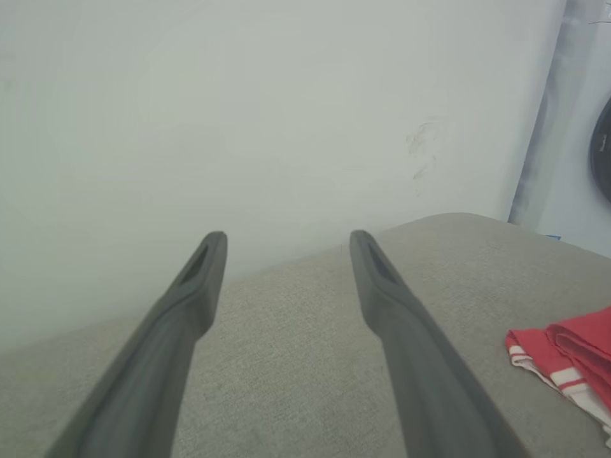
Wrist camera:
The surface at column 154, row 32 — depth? 41.7 cm
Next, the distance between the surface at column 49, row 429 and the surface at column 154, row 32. 46.8 cm
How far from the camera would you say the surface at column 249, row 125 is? 52.9 cm
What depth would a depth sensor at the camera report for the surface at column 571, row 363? 25.6 cm
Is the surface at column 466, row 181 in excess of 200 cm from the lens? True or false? False
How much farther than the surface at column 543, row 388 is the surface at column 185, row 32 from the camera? 18.7 cm
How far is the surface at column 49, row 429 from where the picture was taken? 22.2 cm
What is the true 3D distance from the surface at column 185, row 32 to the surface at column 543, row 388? 58.1 cm
